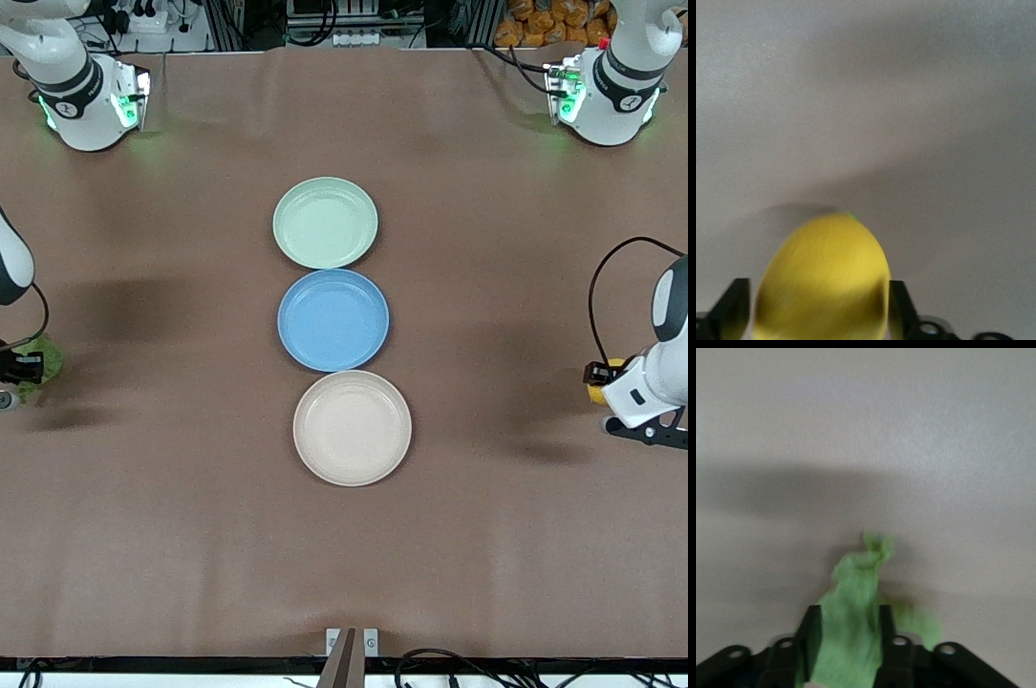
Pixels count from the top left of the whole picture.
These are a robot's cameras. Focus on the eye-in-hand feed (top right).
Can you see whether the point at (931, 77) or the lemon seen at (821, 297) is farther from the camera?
The point at (931, 77).
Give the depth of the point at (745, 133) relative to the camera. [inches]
About 7.1 in.
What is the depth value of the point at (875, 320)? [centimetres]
About 14.2 cm.
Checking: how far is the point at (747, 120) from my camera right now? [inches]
About 7.0 in.
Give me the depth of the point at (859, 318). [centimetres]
About 13.7 cm.
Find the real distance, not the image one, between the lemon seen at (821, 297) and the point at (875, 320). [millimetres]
About 28 mm.
